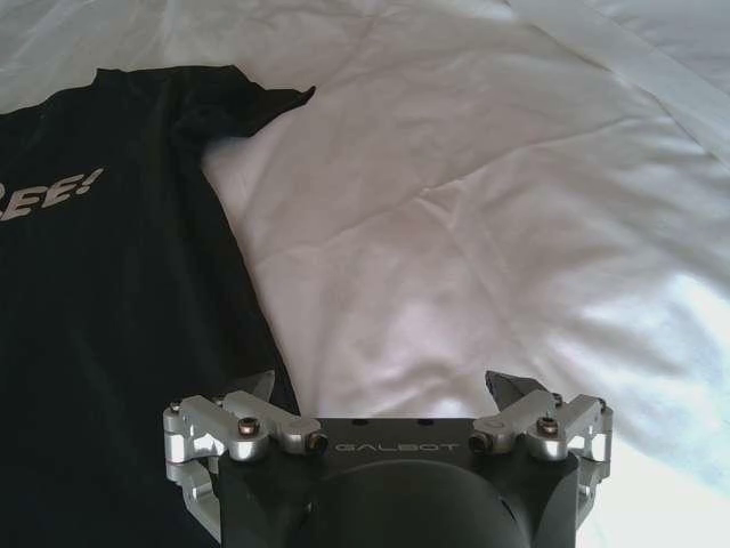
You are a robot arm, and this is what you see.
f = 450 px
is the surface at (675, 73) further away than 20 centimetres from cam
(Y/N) Y
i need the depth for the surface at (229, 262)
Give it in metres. 0.336 metres
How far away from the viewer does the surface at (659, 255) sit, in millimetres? 257 millimetres
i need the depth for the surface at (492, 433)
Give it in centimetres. 11.9 centimetres
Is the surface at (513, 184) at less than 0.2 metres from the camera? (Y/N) N
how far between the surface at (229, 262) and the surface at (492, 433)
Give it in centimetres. 26.1 centimetres
